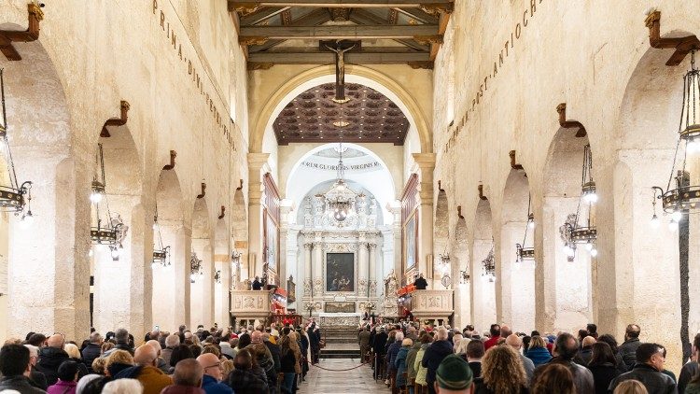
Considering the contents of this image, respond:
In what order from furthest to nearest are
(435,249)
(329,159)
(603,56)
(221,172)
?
1. (329,159)
2. (435,249)
3. (221,172)
4. (603,56)

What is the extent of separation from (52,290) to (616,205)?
664 cm

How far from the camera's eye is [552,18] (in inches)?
524

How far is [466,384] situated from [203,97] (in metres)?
16.2

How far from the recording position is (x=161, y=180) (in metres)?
17.2

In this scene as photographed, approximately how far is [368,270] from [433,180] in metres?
20.2

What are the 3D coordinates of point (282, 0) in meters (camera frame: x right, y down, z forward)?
(-1.85, -5.36, 24.53)

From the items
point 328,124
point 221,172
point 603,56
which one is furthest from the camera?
point 328,124

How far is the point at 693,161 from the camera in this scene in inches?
346

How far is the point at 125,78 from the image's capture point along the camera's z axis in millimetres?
13109

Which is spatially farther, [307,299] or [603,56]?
[307,299]

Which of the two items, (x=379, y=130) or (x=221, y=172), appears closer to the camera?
(x=221, y=172)

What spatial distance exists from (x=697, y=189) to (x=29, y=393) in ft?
19.4

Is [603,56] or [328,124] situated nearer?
[603,56]

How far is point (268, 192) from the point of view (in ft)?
117

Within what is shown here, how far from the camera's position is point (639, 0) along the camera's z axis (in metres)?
9.49

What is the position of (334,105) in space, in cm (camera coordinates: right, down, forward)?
(-61, -366, 3572)

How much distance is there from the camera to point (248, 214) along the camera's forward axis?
99.6 ft

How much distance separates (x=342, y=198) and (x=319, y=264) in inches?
162

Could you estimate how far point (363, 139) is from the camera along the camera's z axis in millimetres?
40906

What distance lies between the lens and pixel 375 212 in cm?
4956

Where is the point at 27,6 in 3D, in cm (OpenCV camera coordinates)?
(-318, -188, 886)

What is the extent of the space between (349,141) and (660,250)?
103ft
